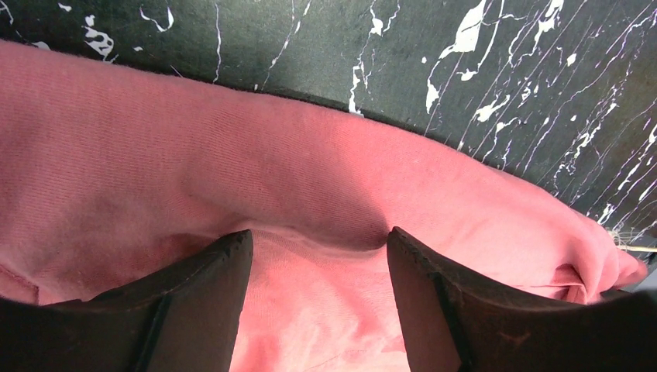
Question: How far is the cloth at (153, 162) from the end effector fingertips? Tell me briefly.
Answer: The straight-line distance between the gripper tips and the cloth at (153, 162) is 7.3 cm.

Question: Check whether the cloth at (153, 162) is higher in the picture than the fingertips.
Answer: Yes.

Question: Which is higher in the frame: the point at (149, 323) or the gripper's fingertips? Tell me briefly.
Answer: In the frame, the gripper's fingertips appear higher than the point at (149, 323).

